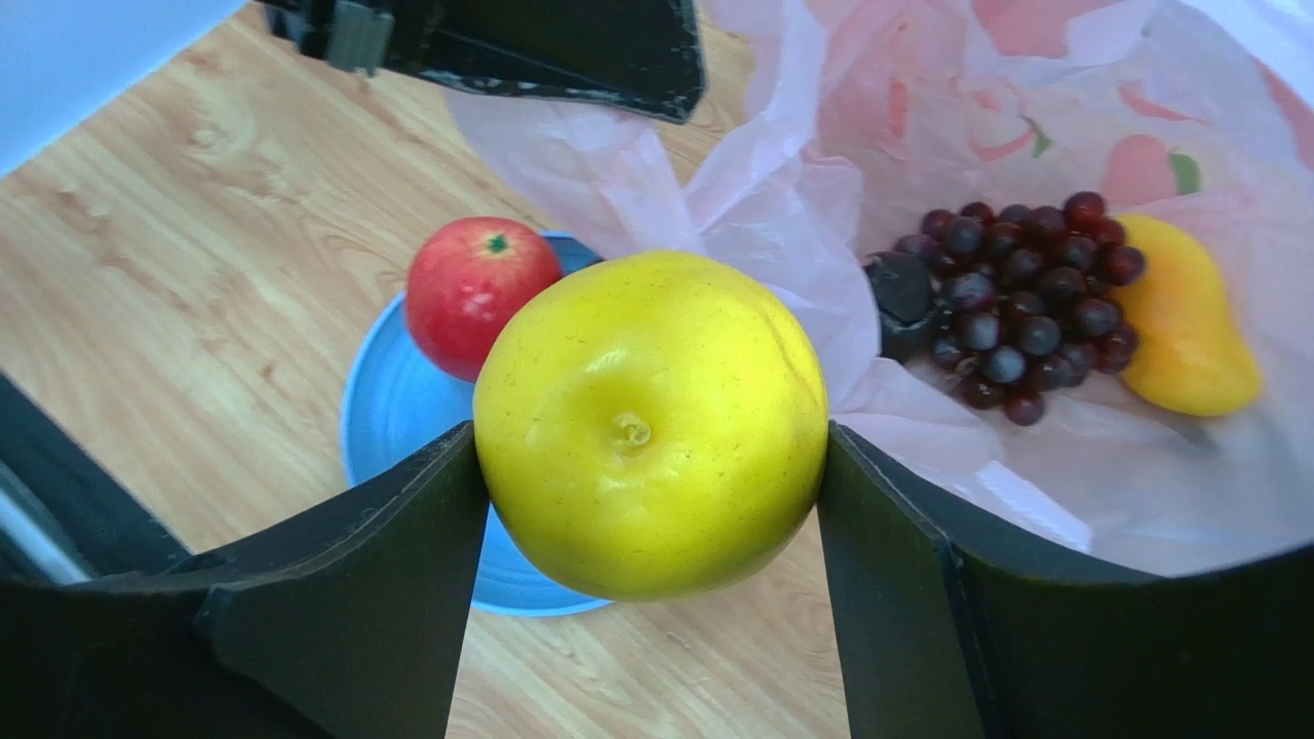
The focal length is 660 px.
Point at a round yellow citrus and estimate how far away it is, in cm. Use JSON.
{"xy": [652, 423], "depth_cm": 11.3}
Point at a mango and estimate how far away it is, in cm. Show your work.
Position in the image: (1180, 315)
Edges: (1125, 214), (1209, 417)
Apparent size = sqrt((1209 - 1125)^2 + (417 - 214)^2) = 220 px
Real size ≈ 11.5 cm
Depth = focal length * real size / apparent size = 660 * 11.5 / 220 = 34.5 cm
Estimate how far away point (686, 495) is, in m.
0.113
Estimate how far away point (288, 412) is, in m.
0.354
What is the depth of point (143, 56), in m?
0.435
